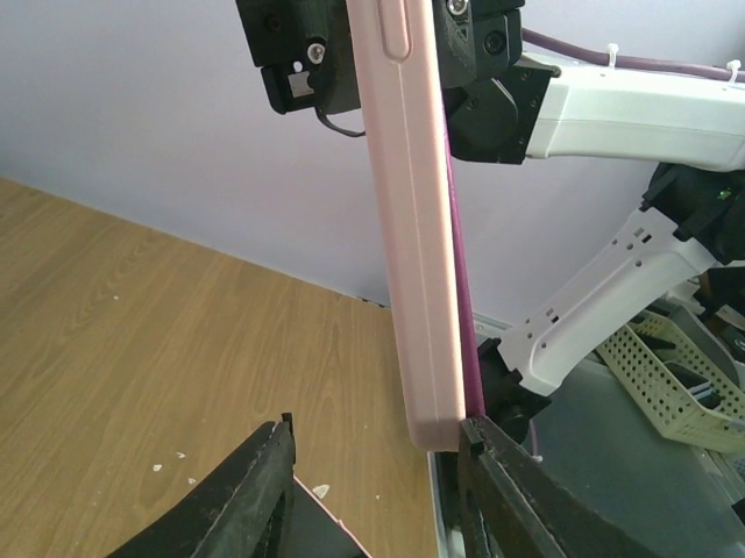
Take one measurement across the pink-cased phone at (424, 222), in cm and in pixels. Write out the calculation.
Physical size ≈ 1.2 cm
Edge pixels: (382, 227), (451, 219)
Apparent size = √((451 - 382)² + (227 - 219)²) = 69 px
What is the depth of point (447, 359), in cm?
9.0
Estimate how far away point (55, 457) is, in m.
0.367
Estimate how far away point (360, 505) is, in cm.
44.1
